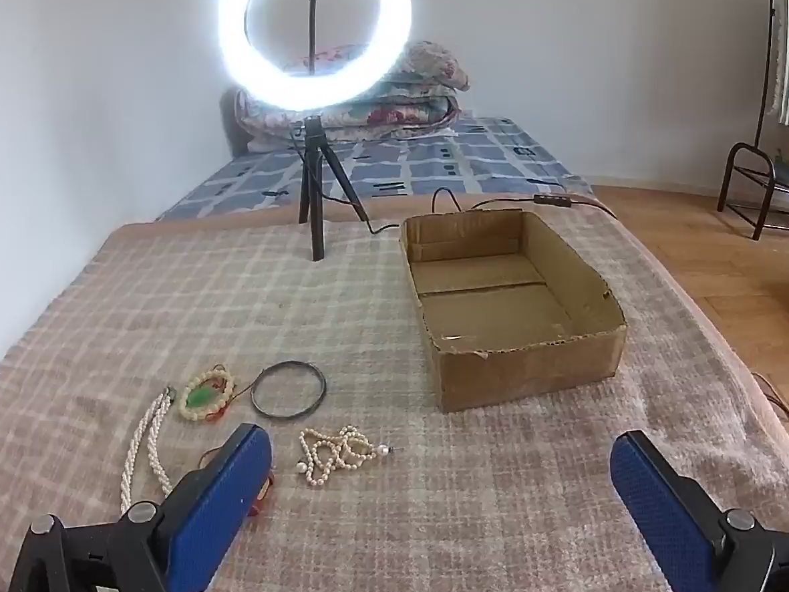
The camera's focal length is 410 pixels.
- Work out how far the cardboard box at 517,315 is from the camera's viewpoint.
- About 16.8 inches.
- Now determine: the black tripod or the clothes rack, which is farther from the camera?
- The clothes rack sits farther back.
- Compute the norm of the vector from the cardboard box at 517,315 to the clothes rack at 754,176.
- I get 71.1 inches.
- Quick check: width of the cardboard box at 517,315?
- The cardboard box at 517,315: about 7.4 inches.
